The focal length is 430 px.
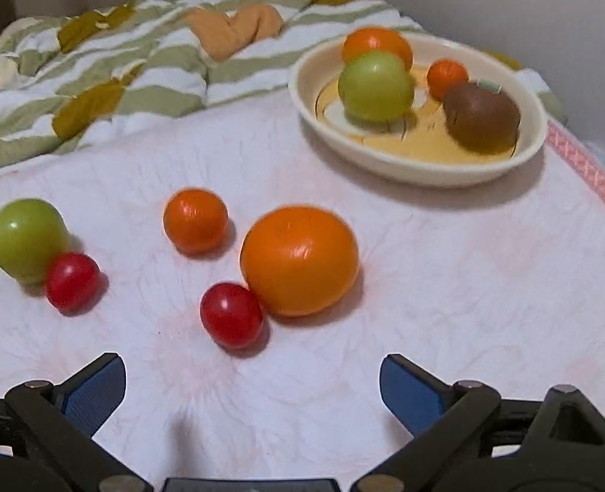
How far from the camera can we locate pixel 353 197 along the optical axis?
0.281 metres

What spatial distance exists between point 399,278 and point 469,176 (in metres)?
0.077

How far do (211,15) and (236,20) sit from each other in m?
0.057

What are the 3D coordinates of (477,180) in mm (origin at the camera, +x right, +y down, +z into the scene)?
(111, -41, 262)

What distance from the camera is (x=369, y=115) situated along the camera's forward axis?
30.3 centimetres

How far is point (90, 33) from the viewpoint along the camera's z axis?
3.080 feet

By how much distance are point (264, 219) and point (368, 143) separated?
0.125 m

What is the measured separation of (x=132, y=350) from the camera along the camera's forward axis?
0.695 feet

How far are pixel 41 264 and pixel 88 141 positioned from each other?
0.409 m

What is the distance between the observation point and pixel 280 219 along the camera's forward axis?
21.5 cm

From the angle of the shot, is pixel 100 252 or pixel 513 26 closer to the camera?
pixel 100 252

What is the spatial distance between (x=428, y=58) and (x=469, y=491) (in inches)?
15.42

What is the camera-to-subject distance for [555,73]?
0.736 meters

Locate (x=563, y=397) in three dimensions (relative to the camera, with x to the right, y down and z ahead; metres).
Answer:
(0.058, 0.032, 0.080)

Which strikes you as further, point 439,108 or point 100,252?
point 439,108

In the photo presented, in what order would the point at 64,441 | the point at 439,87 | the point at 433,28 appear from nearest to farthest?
the point at 64,441 < the point at 439,87 < the point at 433,28

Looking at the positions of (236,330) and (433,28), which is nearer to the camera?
(236,330)

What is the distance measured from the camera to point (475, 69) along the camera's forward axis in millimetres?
354

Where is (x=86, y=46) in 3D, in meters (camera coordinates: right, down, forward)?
(-0.499, -0.482, 0.882)

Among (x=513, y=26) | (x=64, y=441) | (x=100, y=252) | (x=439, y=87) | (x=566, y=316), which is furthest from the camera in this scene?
(x=513, y=26)

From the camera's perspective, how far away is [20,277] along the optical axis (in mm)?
221

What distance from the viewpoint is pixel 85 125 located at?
0.666m

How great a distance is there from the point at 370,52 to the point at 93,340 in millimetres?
267
